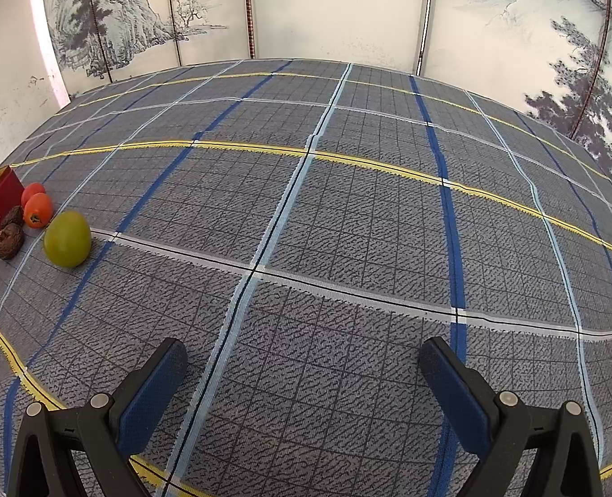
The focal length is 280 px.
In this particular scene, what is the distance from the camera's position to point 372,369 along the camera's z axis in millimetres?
105

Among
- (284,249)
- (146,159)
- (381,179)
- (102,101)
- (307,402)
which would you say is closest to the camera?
(307,402)

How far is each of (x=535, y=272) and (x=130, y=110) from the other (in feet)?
1.624

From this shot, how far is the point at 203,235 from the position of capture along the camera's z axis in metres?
0.151

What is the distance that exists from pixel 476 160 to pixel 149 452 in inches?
12.25

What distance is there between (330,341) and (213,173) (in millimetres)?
145

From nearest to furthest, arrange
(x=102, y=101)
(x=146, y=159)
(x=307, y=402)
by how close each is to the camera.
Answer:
(x=307, y=402)
(x=146, y=159)
(x=102, y=101)

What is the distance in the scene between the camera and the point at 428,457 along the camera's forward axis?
0.079 metres

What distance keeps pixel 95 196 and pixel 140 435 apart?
20.5 cm

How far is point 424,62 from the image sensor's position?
23.17 inches

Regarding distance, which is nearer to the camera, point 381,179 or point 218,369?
point 218,369

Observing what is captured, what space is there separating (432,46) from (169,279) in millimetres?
812

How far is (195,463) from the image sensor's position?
7.8cm

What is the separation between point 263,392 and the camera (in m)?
0.099

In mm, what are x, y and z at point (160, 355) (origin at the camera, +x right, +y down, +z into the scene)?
(-54, 39, 86)

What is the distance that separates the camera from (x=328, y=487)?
0.074 metres

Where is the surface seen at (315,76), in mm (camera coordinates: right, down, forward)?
(14, -246, 341)

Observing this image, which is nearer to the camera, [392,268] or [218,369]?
[218,369]

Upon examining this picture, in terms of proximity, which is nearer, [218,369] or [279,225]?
[218,369]

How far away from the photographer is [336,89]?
30.3cm

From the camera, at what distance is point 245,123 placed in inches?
9.41

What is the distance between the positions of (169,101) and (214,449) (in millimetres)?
393

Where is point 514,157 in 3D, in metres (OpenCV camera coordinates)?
(0.228, -0.102, 0.227)
